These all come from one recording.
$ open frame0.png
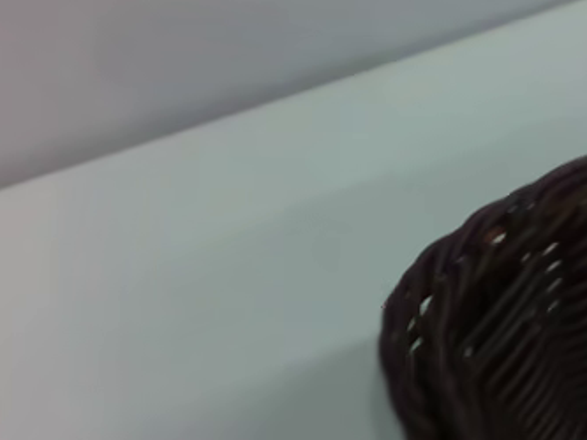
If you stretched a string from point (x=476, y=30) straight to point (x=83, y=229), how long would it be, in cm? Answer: Around 20.4 cm
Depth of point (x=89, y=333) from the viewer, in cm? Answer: Around 45.4 cm
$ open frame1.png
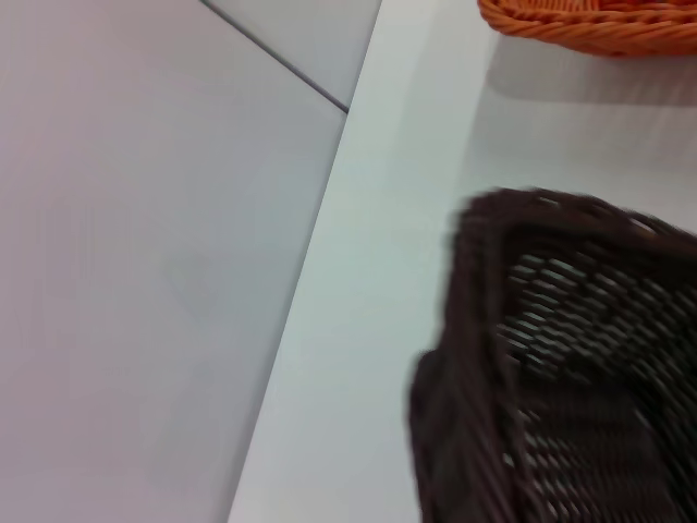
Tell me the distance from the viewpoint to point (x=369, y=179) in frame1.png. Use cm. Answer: Around 54.5 cm
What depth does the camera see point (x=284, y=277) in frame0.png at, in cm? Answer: Around 44.9 cm
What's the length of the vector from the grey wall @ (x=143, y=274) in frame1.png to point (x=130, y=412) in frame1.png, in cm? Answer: Around 10.6 cm
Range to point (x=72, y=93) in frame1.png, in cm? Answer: Around 43.1 cm
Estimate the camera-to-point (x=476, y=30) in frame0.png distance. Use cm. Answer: Around 51.1 cm
